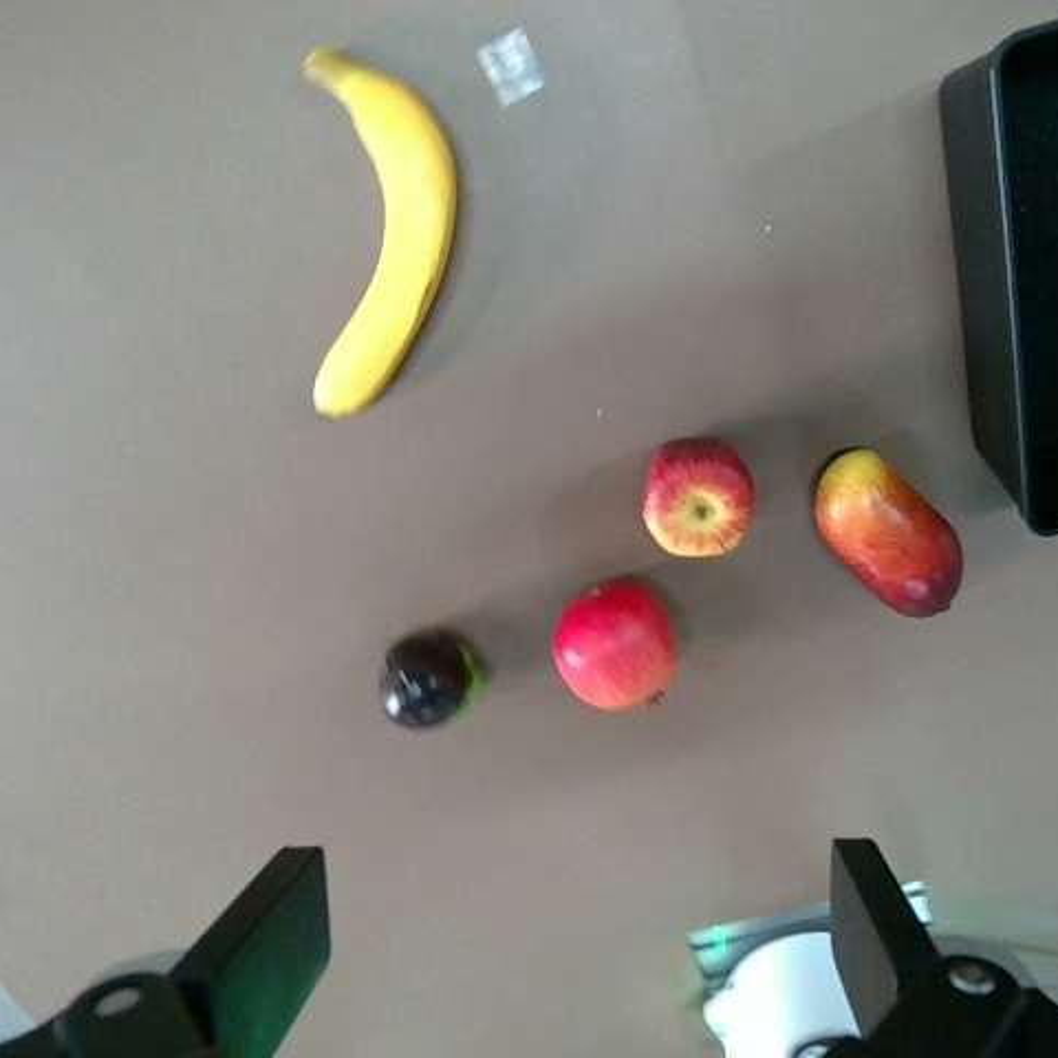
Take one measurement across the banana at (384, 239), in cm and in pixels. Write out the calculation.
True size ≈ 16.2 cm
Edge pixels: (379, 71), (389, 384)
Size in the image = sqrt((389 - 379)^2 + (384 - 71)^2) = 313 px
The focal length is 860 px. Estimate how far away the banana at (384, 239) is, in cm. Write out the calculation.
Distance = focal length * true size / size in the image = 860 * 16.2 / 313 = 44.5 cm
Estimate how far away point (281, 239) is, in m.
0.481
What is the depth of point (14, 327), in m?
0.499
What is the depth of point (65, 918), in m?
0.698
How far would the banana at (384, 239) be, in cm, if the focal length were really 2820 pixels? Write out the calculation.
Distance = focal length * true size / size in the image = 2820 * 16.2 / 313 = 146.0 cm
